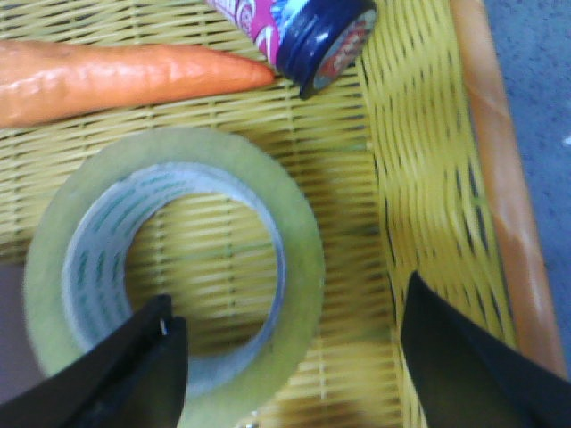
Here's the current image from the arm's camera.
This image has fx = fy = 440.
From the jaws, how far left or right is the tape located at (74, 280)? 8.0 centimetres to the left
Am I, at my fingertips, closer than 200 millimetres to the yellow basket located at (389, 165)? yes
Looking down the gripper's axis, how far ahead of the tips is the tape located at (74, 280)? about 4.5 centimetres
